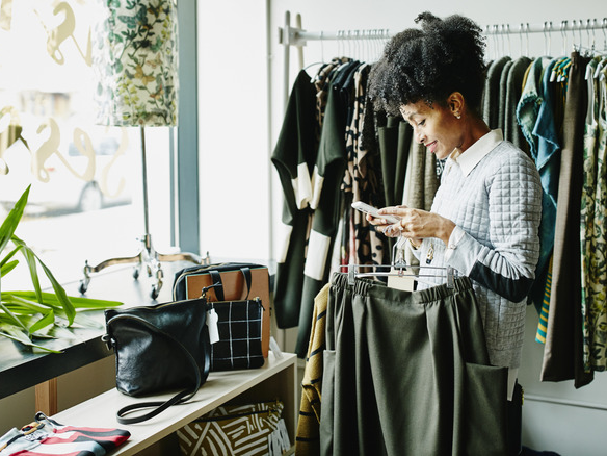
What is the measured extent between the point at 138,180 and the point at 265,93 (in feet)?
2.03

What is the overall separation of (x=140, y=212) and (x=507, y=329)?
173 cm

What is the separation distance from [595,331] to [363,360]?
862 mm

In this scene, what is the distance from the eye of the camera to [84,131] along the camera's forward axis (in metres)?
2.42

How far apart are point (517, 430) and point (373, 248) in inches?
31.9

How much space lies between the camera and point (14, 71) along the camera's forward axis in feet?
6.85

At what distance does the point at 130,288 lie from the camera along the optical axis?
7.49 ft

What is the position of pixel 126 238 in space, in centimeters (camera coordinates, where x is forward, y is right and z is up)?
(273, -70, -4)

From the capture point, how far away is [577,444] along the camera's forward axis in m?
2.47

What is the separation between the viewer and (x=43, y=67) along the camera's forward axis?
2.20 meters

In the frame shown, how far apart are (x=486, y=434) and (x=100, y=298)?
4.18 ft

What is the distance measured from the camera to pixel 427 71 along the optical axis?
1522 millimetres

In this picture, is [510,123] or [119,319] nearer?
[119,319]

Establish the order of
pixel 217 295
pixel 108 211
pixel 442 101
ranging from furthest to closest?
pixel 108 211 > pixel 217 295 > pixel 442 101

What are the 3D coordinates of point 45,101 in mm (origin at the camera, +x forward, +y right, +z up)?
(2225, -830, 407)

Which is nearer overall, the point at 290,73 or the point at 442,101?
the point at 442,101

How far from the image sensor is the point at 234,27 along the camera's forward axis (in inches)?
109

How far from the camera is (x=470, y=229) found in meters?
1.52

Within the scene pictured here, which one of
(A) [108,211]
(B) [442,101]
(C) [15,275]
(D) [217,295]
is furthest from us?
(A) [108,211]

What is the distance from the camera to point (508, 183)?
1436 mm

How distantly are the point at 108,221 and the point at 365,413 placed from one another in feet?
4.97

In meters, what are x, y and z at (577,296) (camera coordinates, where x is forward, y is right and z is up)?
(1.96, 0.81, -0.20)
